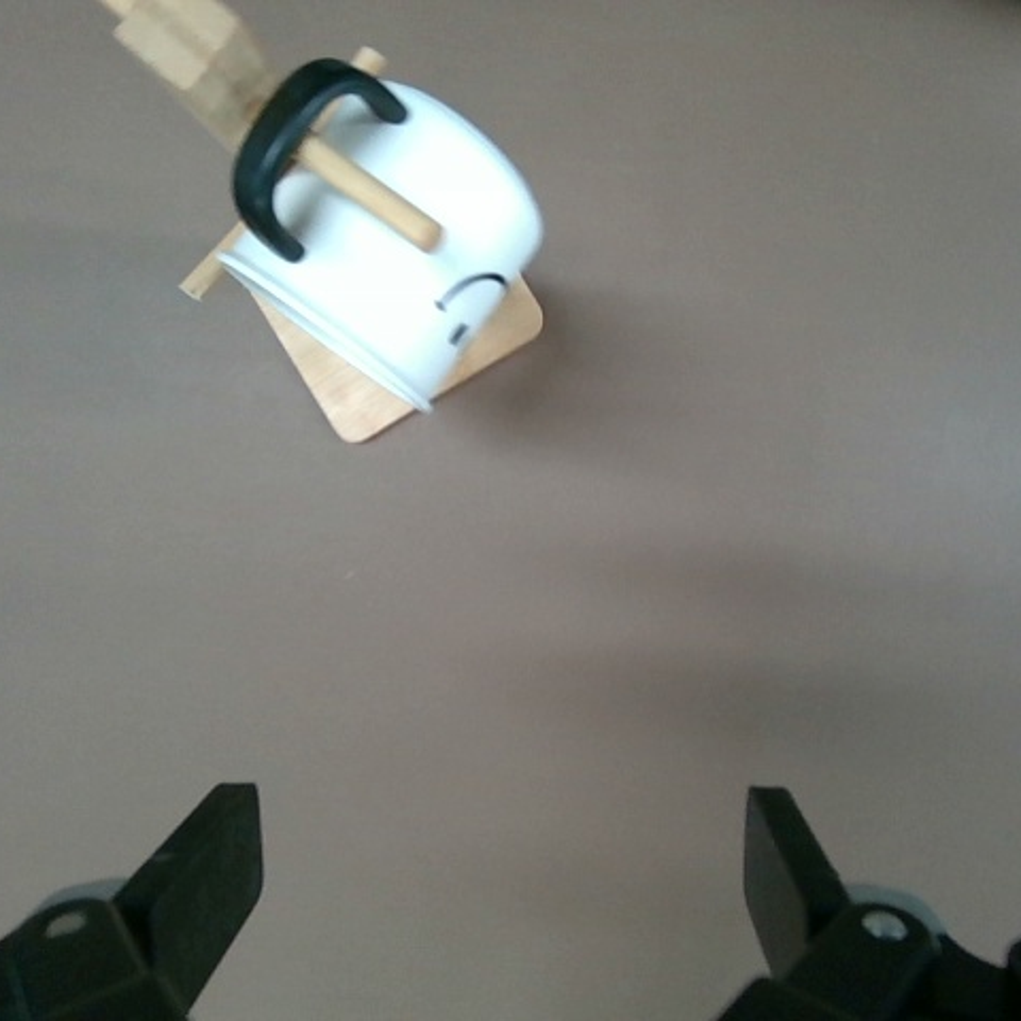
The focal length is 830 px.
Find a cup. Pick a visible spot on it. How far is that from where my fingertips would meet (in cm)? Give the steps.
Where the fingertips would meet: pixel (503, 831), depth ≈ 16.4 cm
Cup: pixel (400, 309), depth ≈ 28.1 cm
Forward = object depth - fingertip depth = 28.1 - 16.4 = 11.7 cm
Right of the fingertips ≈ -4.2 cm
Down from the fingertips ≈ -13.4 cm
Total distance = √(forward² + right² + down²) = √(11.7² + (-4.2)² + (-13.4)²) = 18.3 cm
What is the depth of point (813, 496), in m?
0.580
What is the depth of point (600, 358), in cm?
57.0
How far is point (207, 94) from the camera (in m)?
0.235
